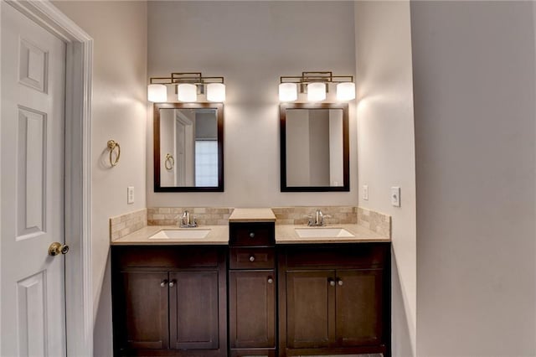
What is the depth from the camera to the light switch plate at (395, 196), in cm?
161.9
